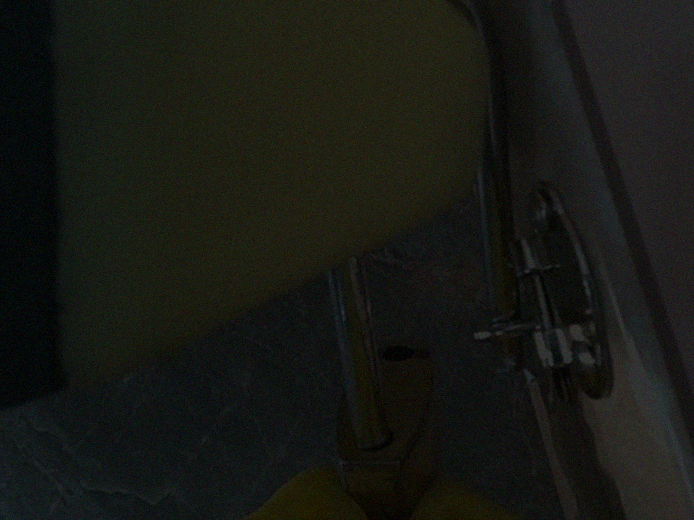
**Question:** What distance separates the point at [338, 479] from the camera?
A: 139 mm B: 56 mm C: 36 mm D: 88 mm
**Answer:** D

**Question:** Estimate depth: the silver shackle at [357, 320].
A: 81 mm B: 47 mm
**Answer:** A

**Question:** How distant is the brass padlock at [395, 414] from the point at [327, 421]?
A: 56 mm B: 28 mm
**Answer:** A

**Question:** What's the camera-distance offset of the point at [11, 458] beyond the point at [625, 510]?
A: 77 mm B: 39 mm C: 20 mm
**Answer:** A

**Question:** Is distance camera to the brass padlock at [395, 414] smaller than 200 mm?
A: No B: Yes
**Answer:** B

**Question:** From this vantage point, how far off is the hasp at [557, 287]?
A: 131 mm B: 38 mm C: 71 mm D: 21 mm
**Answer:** C

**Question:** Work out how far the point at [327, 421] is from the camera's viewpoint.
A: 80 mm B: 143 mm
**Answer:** B

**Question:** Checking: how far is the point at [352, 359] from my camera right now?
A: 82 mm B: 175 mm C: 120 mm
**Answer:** A

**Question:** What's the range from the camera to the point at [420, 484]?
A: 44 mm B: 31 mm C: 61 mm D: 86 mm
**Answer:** D

